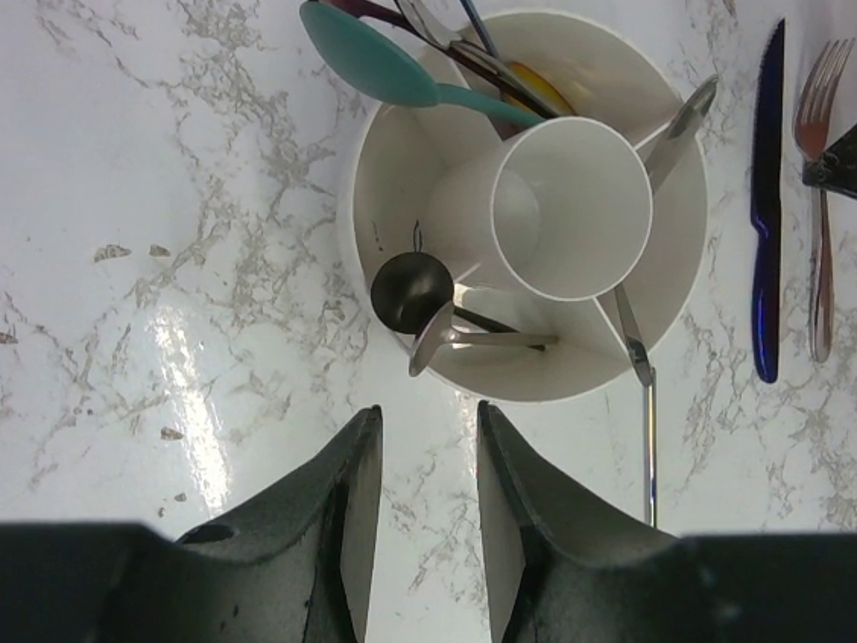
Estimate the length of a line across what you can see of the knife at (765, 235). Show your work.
Physical span ≈ 20.4 cm
Opposite edges: (763, 380), (769, 41)
Apparent span = √((769 - 763)² + (380 - 41)²) = 339 px
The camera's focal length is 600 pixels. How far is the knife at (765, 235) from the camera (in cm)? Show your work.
Depth = focal length · physical span / apparent span = 600 · 20.4 / 339 = 36.1 cm
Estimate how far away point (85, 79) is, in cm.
26.5
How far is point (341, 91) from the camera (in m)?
0.293
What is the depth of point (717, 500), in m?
0.387
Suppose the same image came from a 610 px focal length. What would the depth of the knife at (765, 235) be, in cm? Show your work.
Depth = focal length · physical span / apparent span = 610 · 20.4 / 339 = 36.7 cm
